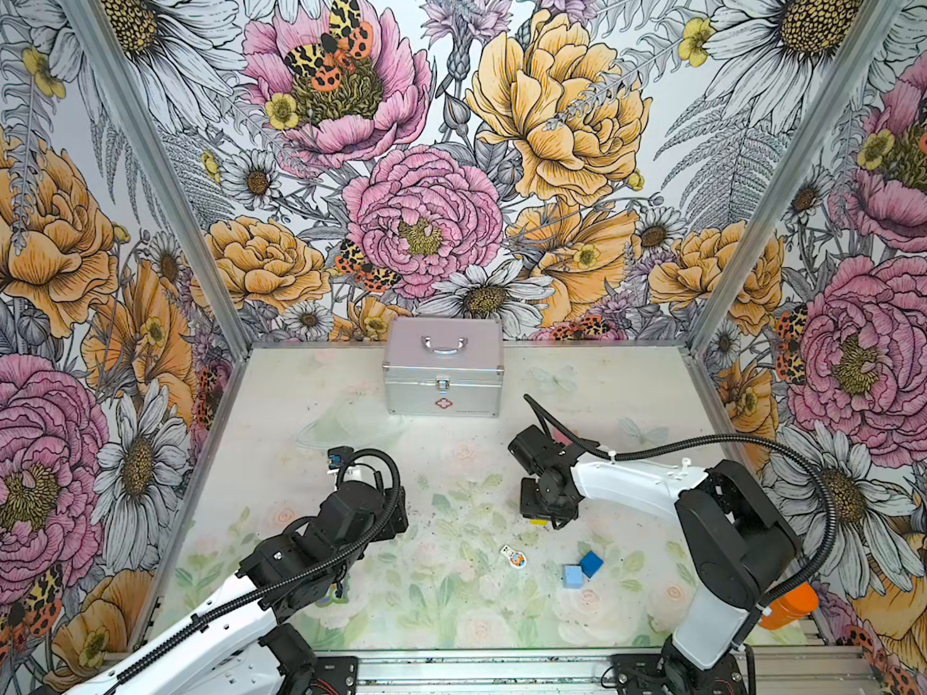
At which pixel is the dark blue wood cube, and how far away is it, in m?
(590, 563), 0.856 m
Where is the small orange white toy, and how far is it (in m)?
(517, 559), 0.869 m
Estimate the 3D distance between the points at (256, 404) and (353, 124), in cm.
63.9
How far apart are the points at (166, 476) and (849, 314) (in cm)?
128.6
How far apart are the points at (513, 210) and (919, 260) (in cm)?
65.3
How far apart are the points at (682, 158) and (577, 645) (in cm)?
91.2
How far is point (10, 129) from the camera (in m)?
0.612
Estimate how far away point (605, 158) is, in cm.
91.6
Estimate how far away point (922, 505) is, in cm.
68.7
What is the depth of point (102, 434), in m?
0.776
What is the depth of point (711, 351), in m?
1.230
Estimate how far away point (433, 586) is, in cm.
85.0
